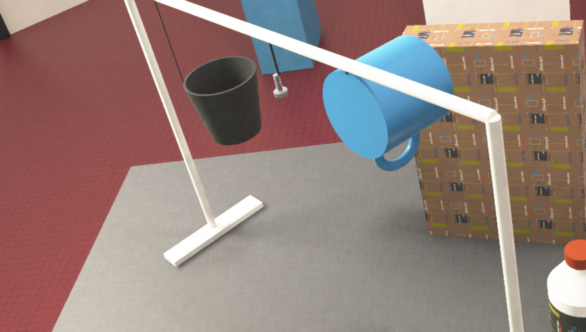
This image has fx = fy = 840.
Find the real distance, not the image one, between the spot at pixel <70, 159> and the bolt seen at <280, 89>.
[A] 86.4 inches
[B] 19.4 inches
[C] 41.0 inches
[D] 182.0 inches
A
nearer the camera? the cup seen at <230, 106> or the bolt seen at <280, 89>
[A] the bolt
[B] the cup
A
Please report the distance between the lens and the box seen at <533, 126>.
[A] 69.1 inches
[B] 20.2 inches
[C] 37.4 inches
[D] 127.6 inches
C
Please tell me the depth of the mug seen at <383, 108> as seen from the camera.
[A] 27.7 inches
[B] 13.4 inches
A
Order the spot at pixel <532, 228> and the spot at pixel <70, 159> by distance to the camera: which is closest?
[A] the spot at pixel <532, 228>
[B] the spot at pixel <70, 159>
A
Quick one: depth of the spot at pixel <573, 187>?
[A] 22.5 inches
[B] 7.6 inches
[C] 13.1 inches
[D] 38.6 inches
D
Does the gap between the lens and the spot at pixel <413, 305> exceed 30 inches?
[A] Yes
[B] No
A
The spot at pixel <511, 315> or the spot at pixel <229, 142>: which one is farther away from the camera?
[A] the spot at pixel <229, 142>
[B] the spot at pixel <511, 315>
A
